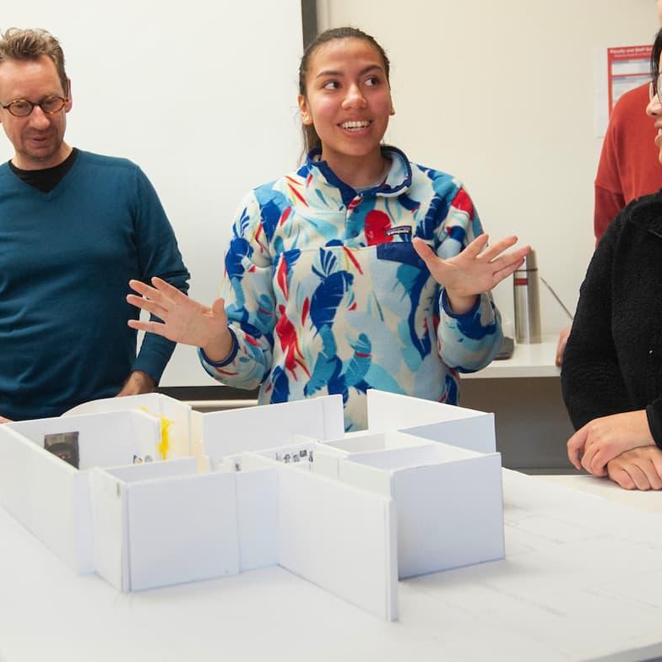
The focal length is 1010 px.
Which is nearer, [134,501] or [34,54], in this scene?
[134,501]

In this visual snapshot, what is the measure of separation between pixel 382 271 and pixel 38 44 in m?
1.17

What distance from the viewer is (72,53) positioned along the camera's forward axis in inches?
127

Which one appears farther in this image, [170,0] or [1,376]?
[170,0]

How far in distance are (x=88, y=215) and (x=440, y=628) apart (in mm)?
1815

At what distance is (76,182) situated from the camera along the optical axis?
2.56m

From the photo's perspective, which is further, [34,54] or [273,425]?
[34,54]

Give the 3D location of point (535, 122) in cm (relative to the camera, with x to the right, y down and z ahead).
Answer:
(63, -65, 311)

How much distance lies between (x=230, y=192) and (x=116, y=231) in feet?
2.36

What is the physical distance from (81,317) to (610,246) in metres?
1.31

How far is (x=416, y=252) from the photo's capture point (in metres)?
1.89

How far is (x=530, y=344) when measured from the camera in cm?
303

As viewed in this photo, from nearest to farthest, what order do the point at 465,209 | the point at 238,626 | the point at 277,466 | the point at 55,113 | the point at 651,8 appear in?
the point at 238,626
the point at 277,466
the point at 465,209
the point at 55,113
the point at 651,8

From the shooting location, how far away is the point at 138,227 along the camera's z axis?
2.61m

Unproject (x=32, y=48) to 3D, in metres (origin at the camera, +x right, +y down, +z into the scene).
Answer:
(-0.74, -0.70, 2.51)

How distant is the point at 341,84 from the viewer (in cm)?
207

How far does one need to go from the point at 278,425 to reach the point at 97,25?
2.17 metres

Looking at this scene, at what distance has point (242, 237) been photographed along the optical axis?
2043 mm

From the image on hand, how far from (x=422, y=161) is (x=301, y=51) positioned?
20.0 inches

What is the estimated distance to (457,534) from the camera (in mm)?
1131

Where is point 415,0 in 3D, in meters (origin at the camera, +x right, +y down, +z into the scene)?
(0.26, -1.03, 3.13)

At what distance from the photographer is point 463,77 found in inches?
124

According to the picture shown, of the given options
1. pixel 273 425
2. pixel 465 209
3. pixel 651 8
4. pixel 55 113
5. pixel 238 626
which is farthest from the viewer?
pixel 651 8
